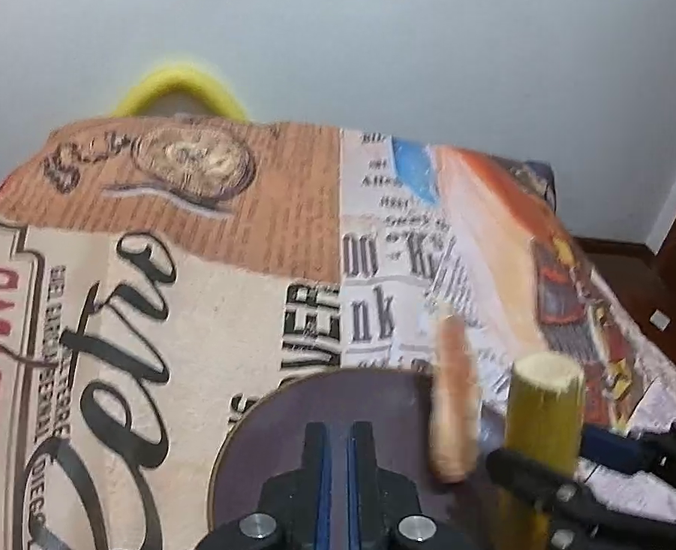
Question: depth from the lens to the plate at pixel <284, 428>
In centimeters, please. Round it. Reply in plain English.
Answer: The depth is 24 cm.

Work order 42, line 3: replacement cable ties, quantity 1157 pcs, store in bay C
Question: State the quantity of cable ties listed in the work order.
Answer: 1157 pcs

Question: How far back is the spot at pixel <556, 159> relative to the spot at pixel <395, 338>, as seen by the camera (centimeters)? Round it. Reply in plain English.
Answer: About 120 cm further away.

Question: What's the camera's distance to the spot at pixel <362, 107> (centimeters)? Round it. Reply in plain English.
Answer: Approximately 127 cm.

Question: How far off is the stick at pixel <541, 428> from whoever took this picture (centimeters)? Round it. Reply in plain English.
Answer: Its depth is about 17 cm.

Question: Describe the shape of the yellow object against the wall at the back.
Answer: The part that shows is a curved arch.

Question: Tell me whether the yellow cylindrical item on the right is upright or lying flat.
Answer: It is standing upright.

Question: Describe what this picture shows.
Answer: Black gripper fingers reach over a dark round plate on a cloth printed with retro newspaper-style designs, with a long brownish item and a yellow cylindrical piece near the right side.

